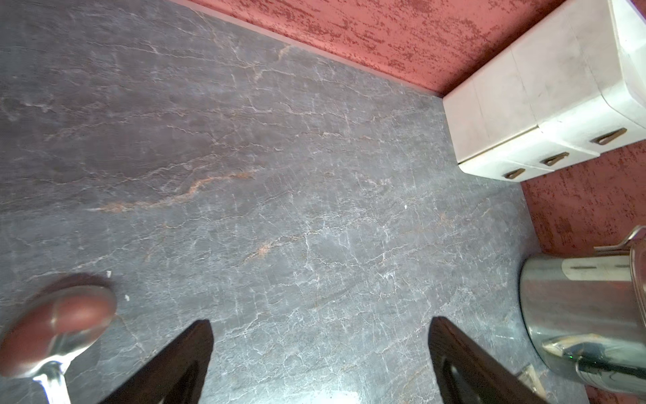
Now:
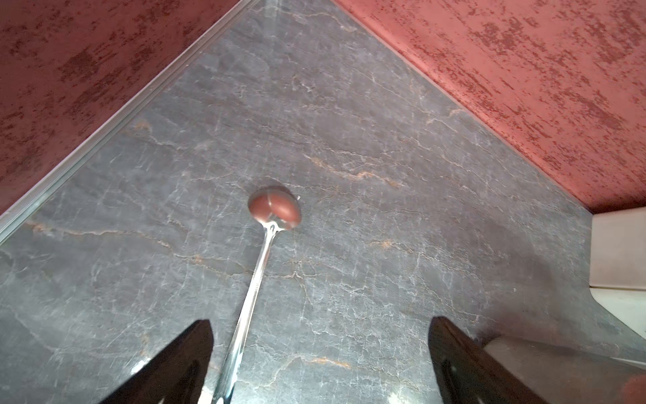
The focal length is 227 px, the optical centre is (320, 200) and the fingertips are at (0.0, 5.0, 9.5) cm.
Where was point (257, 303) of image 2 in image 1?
out of view
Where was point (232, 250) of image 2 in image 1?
out of view
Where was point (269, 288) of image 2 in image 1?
out of view
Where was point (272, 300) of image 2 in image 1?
out of view
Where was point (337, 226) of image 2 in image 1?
[189, 272]
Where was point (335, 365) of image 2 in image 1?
out of view
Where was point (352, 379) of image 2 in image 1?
out of view
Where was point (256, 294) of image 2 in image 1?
out of view
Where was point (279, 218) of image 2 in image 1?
[76, 332]
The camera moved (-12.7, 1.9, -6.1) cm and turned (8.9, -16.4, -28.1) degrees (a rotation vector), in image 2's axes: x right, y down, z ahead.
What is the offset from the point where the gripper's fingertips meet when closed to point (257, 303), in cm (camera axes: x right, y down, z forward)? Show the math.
In image 1: out of view, so can't triangulate
Depth by eye ~ 28.8 cm
Right of the camera ~ -8.0 cm
Down from the camera ~ 12.3 cm
Offset = (right, down, depth) - fingertips = (-8.0, 12.3, 28.8) - (0.0, 5.0, 9.5) = (-8.0, 7.3, 19.3) cm
Would the fingertips close on that exact spot? no
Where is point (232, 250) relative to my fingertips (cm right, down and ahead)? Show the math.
In image 1: out of view, so can't triangulate
Depth by eye ~ 29.5 cm
Right of the camera ~ -11.4 cm
Down from the camera ~ 6.1 cm
Offset = (right, down, depth) - fingertips = (-11.4, 6.1, 29.5) - (0.0, 5.0, 9.5) = (-11.4, 1.1, 20.0) cm
Would the fingertips close on that exact spot? no
